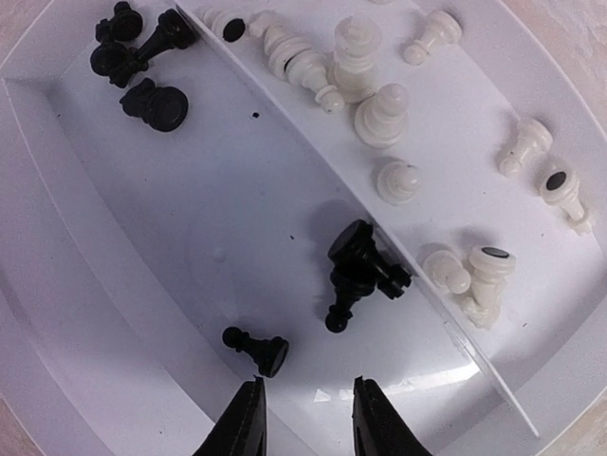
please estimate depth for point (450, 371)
about 11.9 cm
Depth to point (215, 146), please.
about 12.3 cm
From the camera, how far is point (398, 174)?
about 11.2 cm
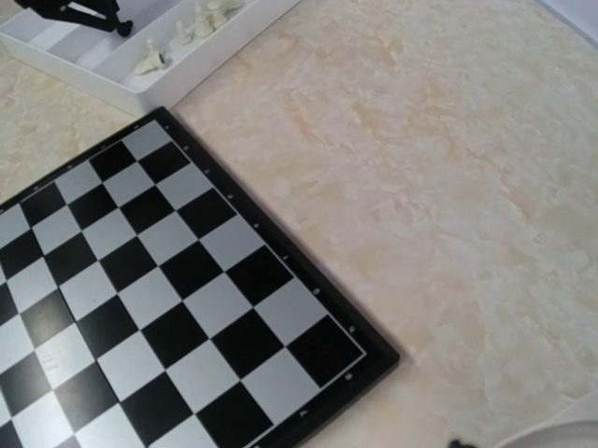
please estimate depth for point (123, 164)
about 35.6 cm
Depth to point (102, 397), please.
about 25.5 cm
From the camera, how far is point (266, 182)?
about 35.6 cm
